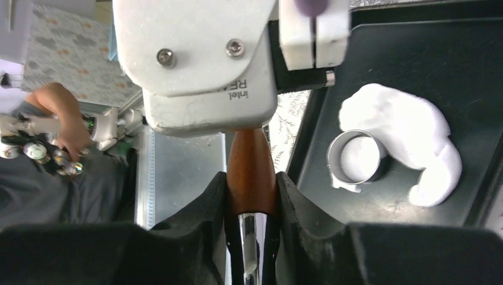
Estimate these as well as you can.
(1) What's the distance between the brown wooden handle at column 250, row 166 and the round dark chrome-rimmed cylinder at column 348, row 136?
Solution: Approximately 10.7 inches.
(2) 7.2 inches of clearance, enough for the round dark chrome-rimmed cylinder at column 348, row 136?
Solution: Yes.
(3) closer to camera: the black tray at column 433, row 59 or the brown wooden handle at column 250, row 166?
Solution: The brown wooden handle.
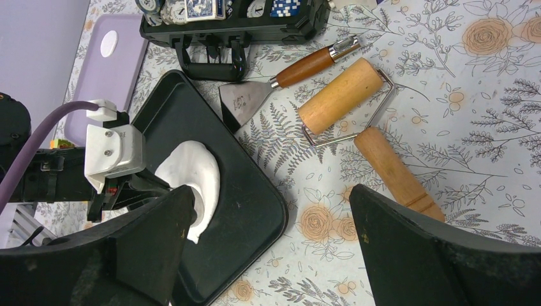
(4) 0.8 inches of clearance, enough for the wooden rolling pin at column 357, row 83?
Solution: No.
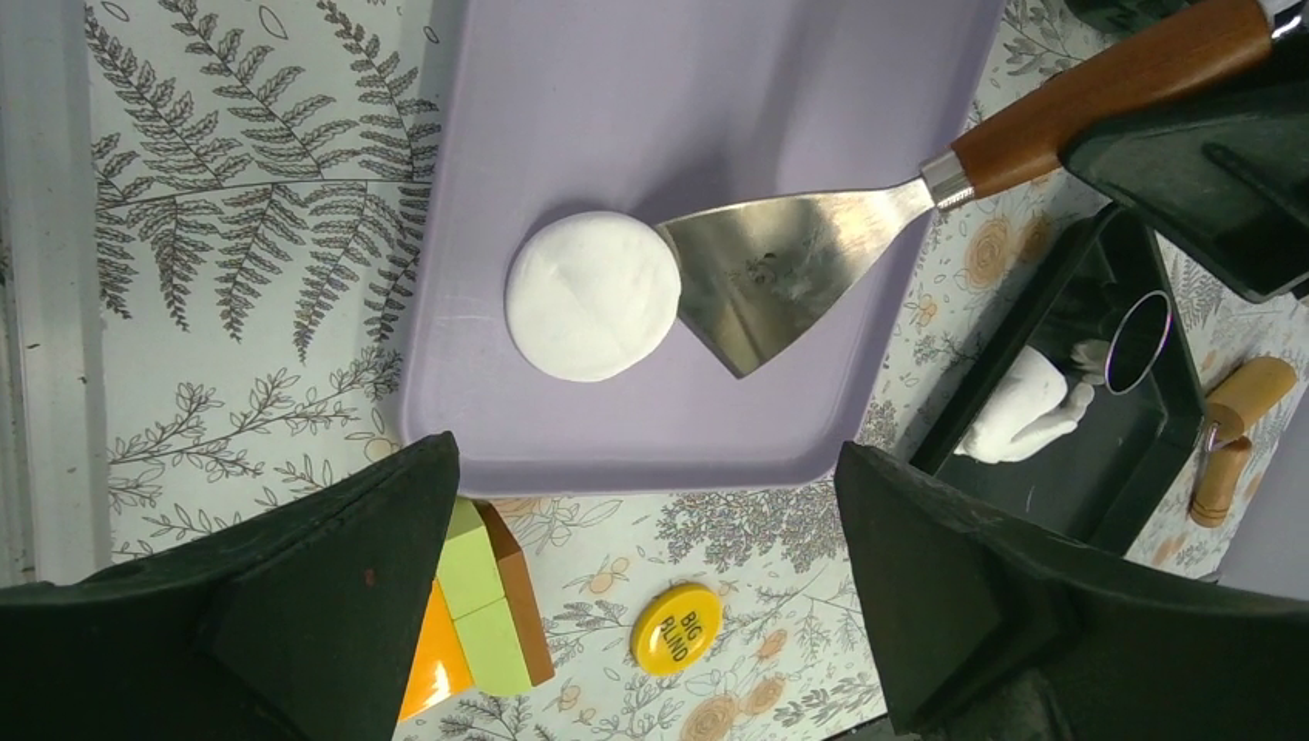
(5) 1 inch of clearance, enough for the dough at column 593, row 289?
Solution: No.
